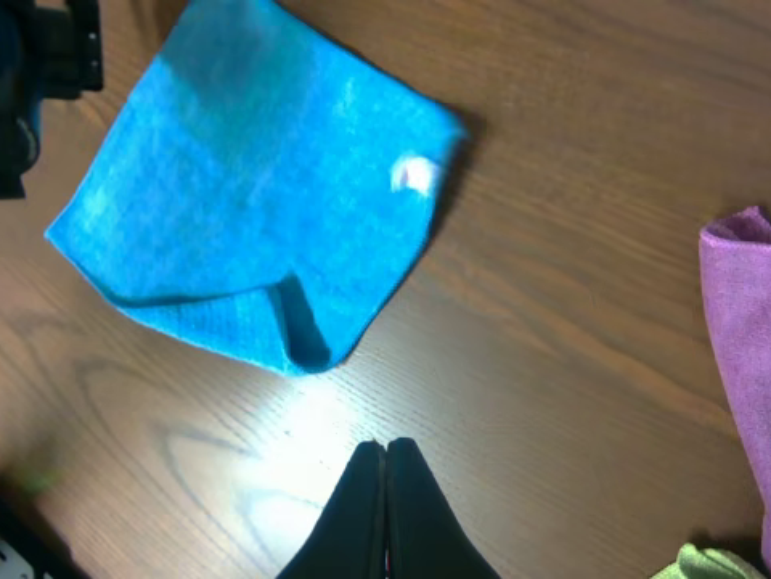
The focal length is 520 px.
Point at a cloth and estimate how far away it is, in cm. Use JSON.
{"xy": [243, 224], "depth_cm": 42.9}
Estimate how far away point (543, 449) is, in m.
0.34
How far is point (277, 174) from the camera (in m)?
0.42
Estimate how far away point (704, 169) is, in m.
0.31
